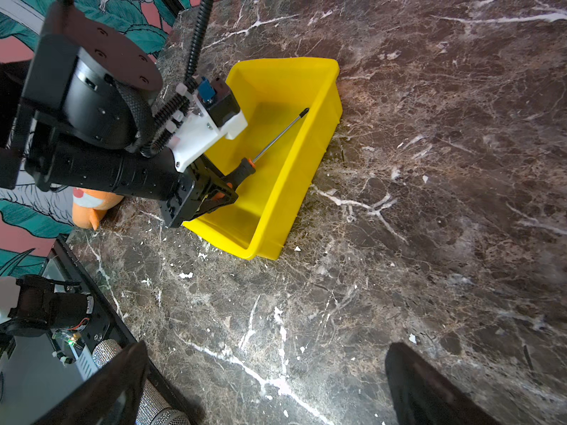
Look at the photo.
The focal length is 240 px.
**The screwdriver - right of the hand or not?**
no

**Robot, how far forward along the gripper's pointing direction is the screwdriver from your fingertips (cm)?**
27.4

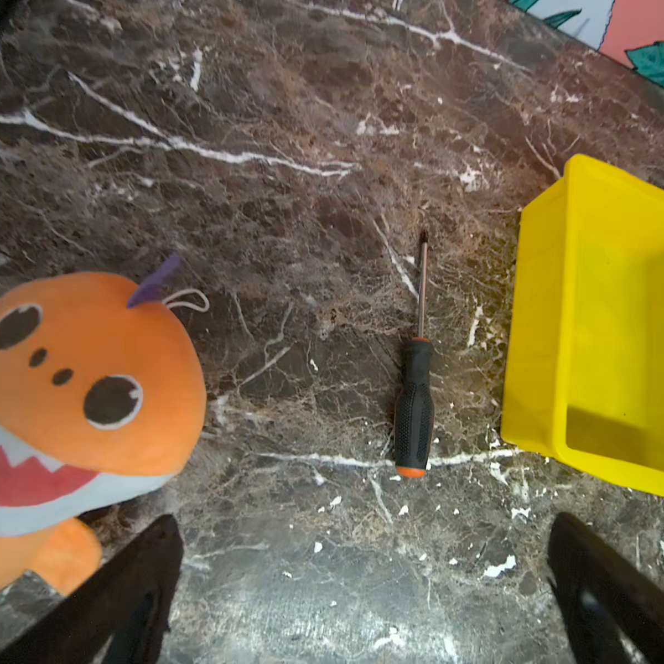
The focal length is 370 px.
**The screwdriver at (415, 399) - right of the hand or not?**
yes

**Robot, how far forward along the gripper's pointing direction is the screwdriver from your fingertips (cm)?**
16.7

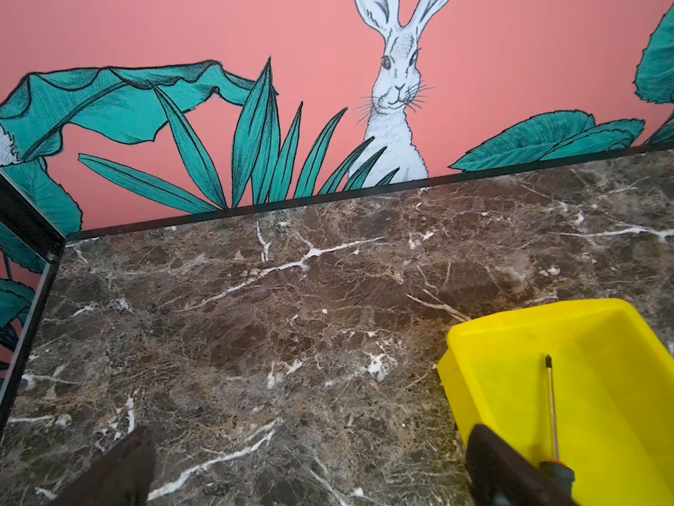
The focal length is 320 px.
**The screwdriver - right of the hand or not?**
yes

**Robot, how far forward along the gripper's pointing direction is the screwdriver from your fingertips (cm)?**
9.8

